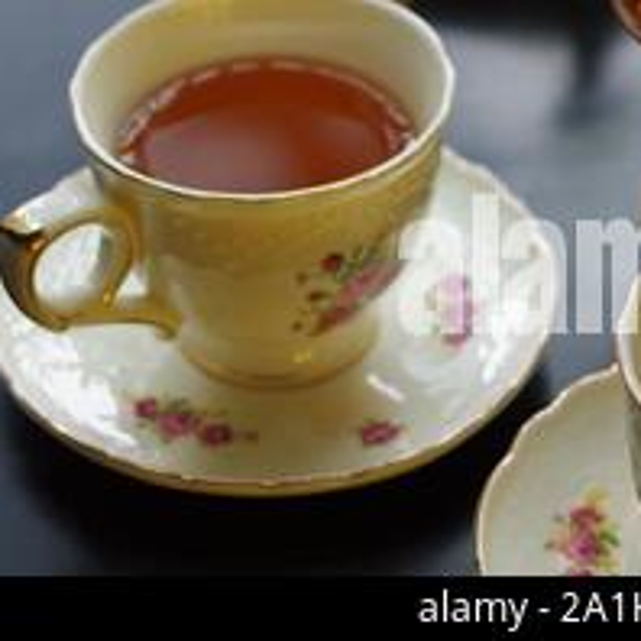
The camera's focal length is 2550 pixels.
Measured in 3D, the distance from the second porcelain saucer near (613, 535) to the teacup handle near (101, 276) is 12.5 centimeters.
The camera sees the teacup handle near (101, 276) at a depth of 55.7 centimeters.
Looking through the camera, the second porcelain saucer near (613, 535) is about 54.3 centimeters away.
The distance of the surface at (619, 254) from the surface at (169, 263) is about 11.7 centimeters.
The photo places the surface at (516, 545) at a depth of 53.6 centimeters.
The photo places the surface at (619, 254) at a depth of 61.4 centimeters.
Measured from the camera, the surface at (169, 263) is 55.1 centimeters away.
